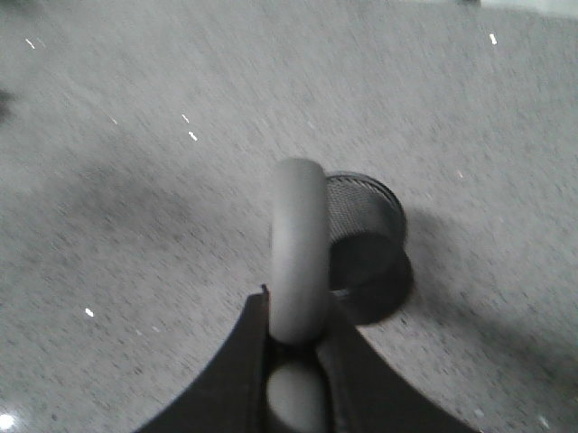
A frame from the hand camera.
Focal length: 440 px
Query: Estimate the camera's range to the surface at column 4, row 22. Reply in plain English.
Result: The camera sees the surface at column 4, row 22 at a depth of 81.8 cm.
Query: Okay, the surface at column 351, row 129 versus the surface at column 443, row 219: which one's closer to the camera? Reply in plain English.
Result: Between the surface at column 351, row 129 and the surface at column 443, row 219, the one closer to the camera is the surface at column 443, row 219.
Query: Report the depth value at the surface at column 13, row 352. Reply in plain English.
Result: The surface at column 13, row 352 is at a depth of 43.6 cm.
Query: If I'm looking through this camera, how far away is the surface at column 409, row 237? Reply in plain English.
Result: In this image, the depth of the surface at column 409, row 237 is roughly 37.1 cm.
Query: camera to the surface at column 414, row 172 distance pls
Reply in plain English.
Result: Along the camera's viewing axis, the surface at column 414, row 172 is 39.8 cm out.
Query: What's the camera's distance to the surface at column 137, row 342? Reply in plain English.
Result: The camera is separated from the surface at column 137, row 342 by 40.2 cm.
